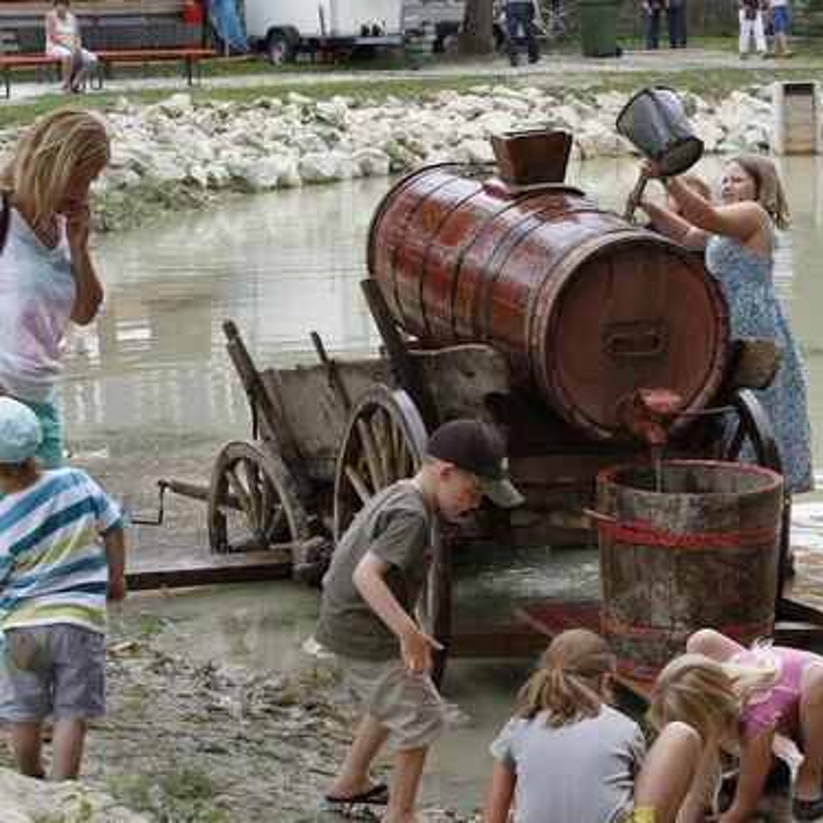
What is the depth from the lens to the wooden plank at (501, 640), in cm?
757.8
